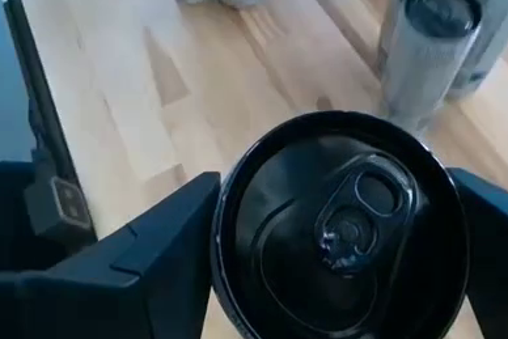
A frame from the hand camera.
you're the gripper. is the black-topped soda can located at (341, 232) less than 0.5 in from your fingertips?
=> No
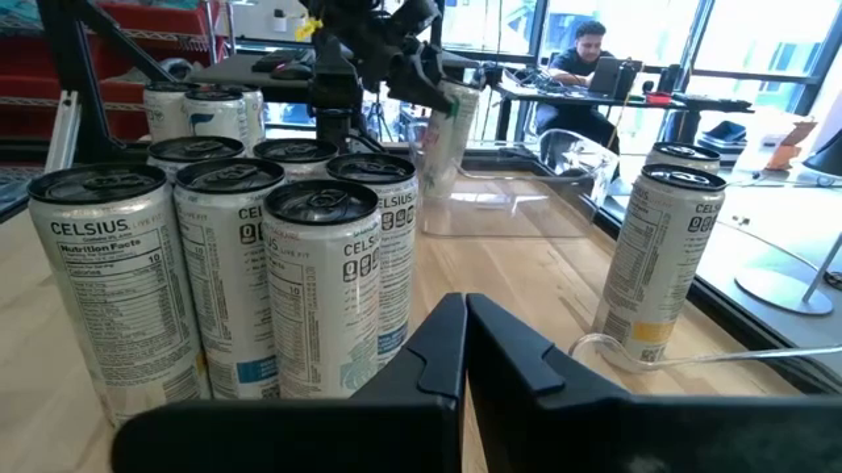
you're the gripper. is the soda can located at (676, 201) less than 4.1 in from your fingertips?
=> No
